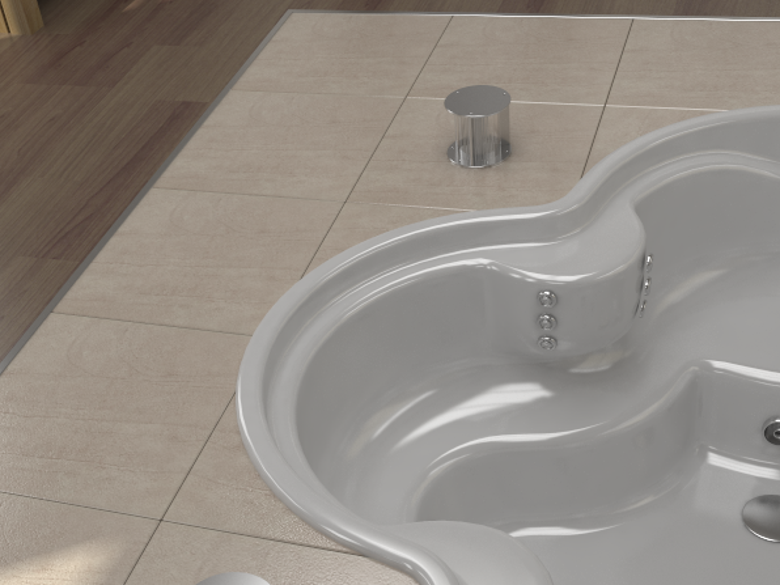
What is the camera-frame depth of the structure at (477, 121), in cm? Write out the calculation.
Edge pixels: (477, 84), (477, 168)
Physical size across the view ≈ 19.1 cm
Apparent size = 168 − 84 = 84 px
Focal length ≈ 1160 px
Depth = focal length × physical size / apparent size = 1160 × 19.1 / 84 = 263.8 cm
